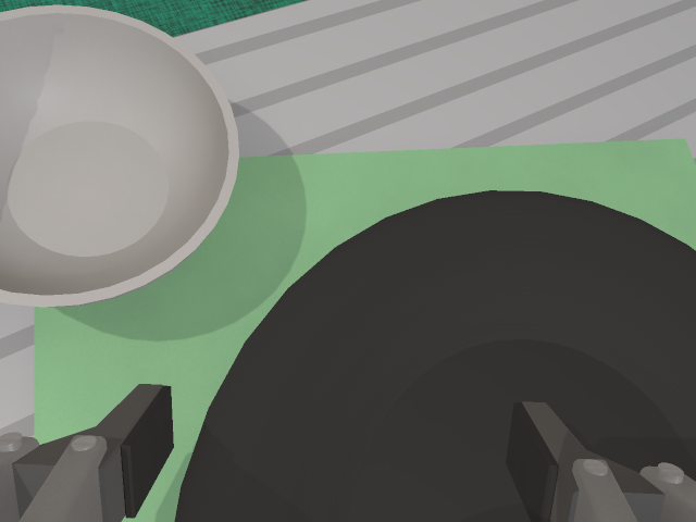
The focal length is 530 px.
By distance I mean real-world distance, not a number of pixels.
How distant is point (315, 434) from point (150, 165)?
0.338 feet

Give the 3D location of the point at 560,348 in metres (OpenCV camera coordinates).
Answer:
(0.076, 0.031, 0.190)

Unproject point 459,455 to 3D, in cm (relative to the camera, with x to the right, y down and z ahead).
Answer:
(3.6, 6.2, 17.1)

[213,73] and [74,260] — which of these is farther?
[213,73]

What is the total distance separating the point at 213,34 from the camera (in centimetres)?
20.7

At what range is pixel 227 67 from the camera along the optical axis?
0.20 m

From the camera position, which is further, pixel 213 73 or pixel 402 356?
pixel 213 73

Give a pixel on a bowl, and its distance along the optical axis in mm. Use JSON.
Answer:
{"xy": [103, 154], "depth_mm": 176}

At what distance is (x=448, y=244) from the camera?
0.18 meters

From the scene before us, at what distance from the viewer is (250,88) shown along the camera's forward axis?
0.667ft

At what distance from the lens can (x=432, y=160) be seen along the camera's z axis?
208mm

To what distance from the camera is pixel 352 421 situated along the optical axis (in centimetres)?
16.4

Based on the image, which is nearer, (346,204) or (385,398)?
(385,398)

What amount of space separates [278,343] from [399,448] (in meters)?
0.05

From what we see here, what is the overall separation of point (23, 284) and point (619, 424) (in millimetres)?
195

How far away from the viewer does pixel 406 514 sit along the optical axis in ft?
0.53

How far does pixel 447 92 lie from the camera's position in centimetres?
22.3

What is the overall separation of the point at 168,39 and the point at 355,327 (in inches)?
4.17
